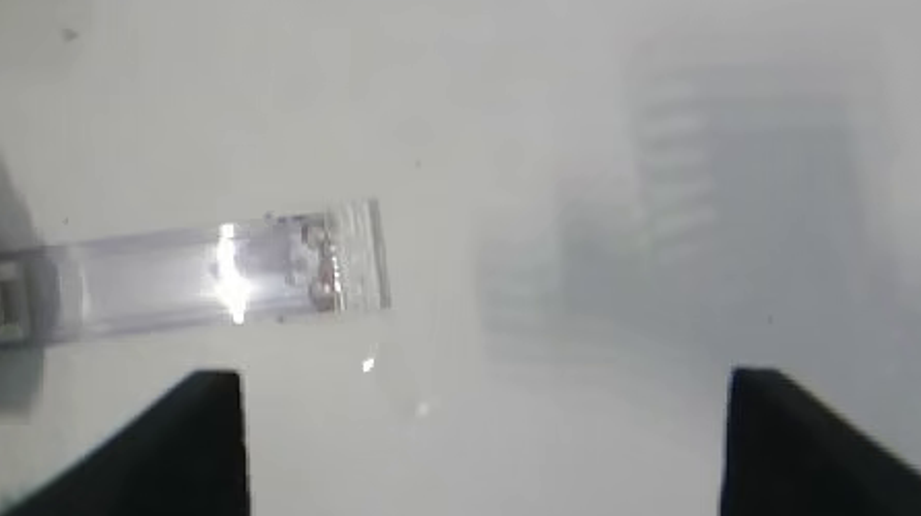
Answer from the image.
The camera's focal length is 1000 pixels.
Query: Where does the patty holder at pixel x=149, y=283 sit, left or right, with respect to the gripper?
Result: left
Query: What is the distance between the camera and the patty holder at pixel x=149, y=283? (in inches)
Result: 13.6
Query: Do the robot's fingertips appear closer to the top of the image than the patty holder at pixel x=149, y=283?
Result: no
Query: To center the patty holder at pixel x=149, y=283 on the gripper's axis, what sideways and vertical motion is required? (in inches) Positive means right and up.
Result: -4.5, -3.0
